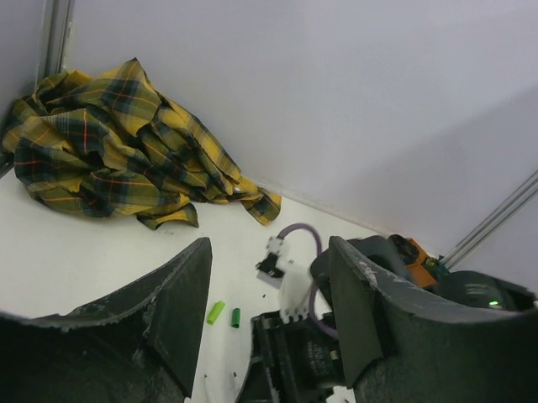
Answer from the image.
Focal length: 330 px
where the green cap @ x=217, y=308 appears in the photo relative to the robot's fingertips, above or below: below
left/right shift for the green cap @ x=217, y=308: left: 8.4 centimeters
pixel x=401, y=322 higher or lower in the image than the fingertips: lower
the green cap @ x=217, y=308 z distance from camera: 50.4 centimeters
